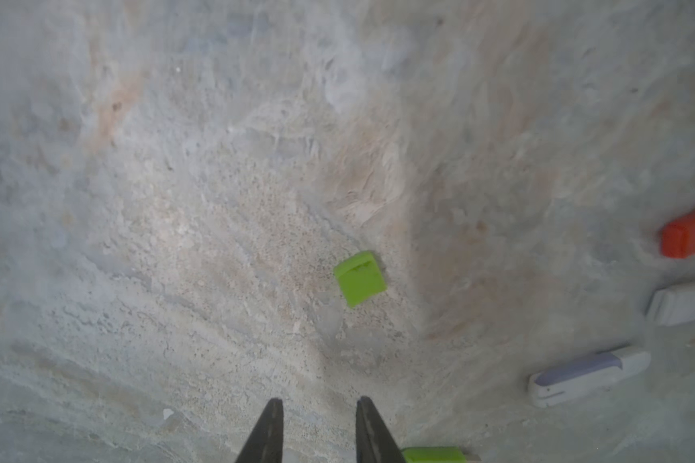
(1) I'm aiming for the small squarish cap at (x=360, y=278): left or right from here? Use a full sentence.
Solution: Aligning the TCP with the small squarish cap at (x=360, y=278) requires a shift to the right.
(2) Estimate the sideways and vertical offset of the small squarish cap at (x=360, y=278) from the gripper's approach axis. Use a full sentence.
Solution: Aligning the claw with the small squarish cap at (x=360, y=278) in the gripper frame takes 0.7 inches right and 1.1 inches up.
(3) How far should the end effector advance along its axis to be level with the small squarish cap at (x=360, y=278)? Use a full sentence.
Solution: Measured along the approach axis, the fingertips are short of the small squarish cap at (x=360, y=278) by 1.5 inches.
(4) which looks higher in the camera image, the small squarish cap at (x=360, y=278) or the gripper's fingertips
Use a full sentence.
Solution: In the camera image, the small squarish cap at (x=360, y=278) appears higher than the gripper's fingertips.
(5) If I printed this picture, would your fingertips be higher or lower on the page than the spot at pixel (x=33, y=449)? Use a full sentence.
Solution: In the picture, the fingertips appear higher than the spot at pixel (x=33, y=449).
